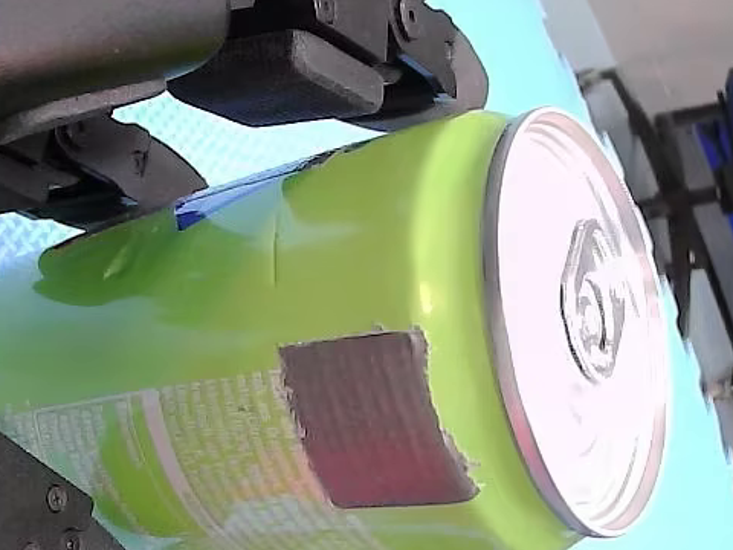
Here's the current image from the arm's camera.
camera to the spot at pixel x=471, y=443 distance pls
The spot at pixel x=471, y=443 is at a depth of 0.102 m.
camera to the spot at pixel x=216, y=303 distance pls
The spot at pixel x=216, y=303 is at a depth of 0.119 m.
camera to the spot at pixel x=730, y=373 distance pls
The spot at pixel x=730, y=373 is at a depth of 2.882 m.
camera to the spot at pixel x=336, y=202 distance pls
The spot at pixel x=336, y=202 is at a depth of 0.114 m.
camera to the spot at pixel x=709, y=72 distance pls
The spot at pixel x=709, y=72 is at a depth of 2.376 m.
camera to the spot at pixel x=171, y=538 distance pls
The spot at pixel x=171, y=538 is at a depth of 0.132 m.
